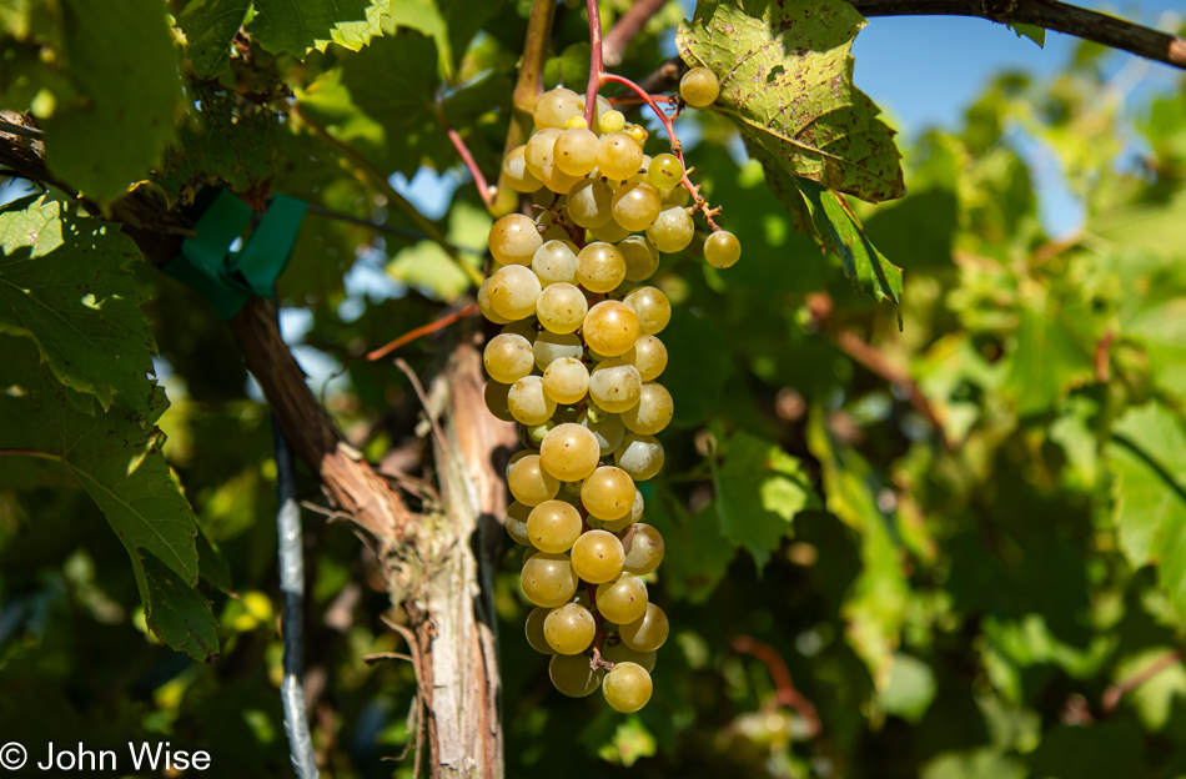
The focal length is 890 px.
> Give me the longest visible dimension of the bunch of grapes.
approx. 16.5 cm
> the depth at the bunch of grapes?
approx. 24.5 cm
